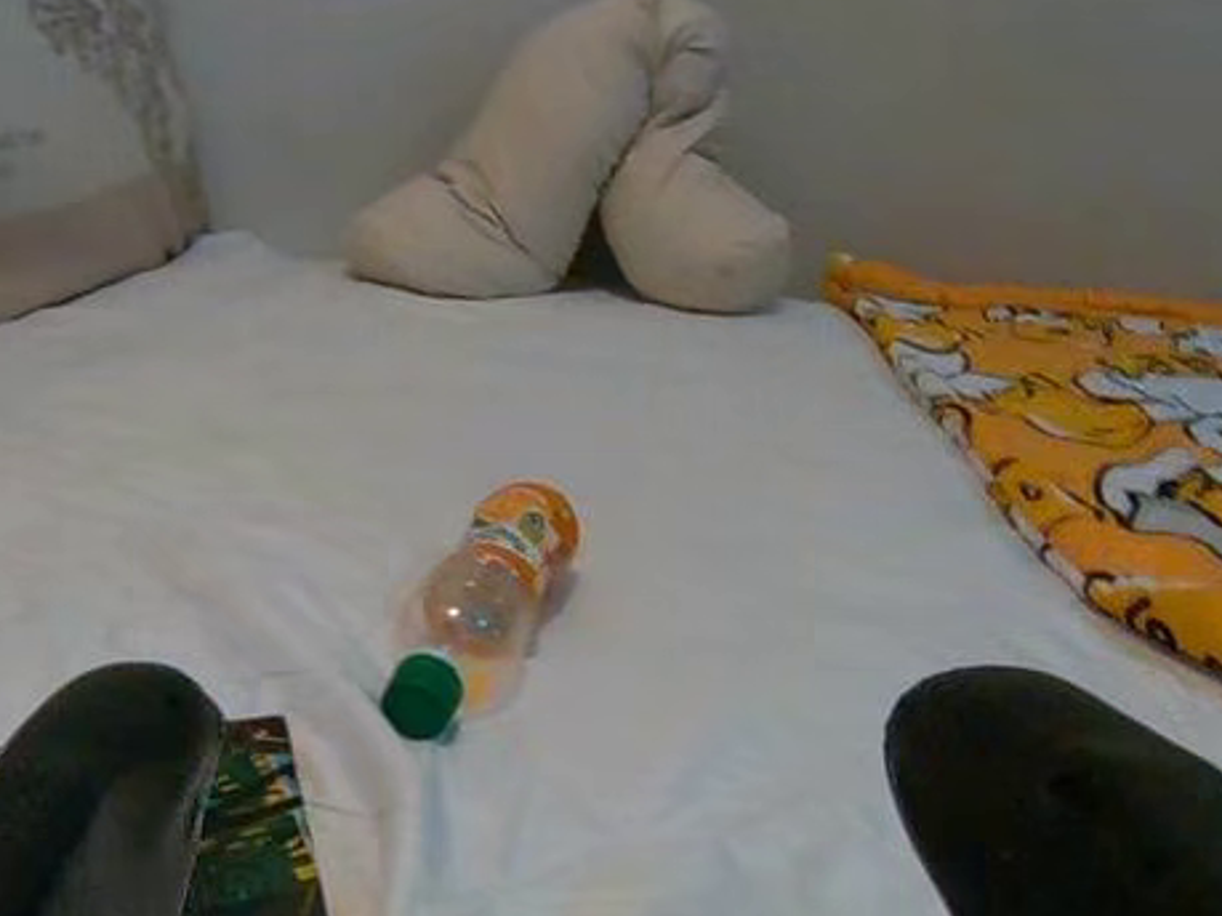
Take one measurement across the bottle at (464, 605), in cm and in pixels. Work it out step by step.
Real size ~ 5.8 cm
Endpoints: (421, 586), (534, 635)
Apparent size = sqrt((534 - 421)**2 + (635 - 586)**2) = 123 px
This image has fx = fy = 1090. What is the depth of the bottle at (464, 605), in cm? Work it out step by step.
Distance from the camera = focal length * real size / apparent size = 1090 * 5.8 / 123 = 51.4 cm
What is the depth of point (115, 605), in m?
0.516
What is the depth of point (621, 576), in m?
0.578
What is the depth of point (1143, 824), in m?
0.071
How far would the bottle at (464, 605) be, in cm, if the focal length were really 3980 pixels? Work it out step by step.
Distance from the camera = focal length * real size / apparent size = 3980 * 5.8 / 123 = 187.7 cm
